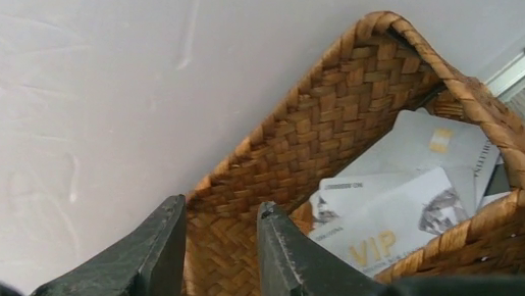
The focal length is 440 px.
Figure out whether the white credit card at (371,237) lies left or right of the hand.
right
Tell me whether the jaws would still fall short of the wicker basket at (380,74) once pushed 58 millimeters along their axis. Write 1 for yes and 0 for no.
1
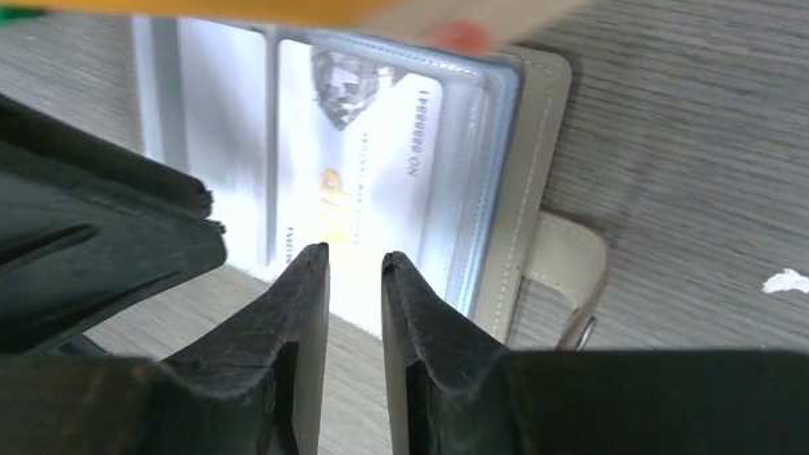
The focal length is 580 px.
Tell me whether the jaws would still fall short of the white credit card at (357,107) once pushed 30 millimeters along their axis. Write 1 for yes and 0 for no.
1
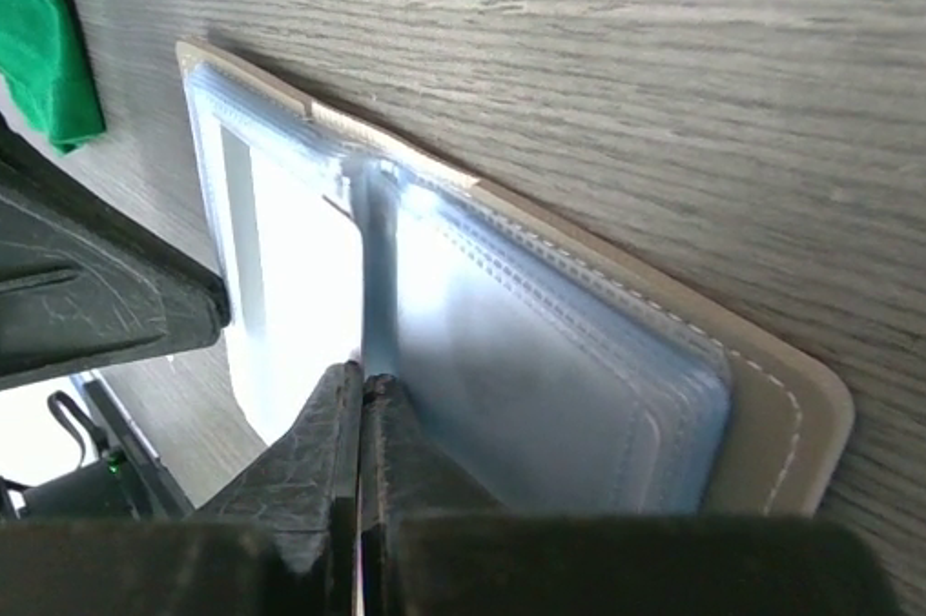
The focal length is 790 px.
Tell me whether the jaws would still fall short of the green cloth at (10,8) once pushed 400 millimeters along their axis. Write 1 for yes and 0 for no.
0
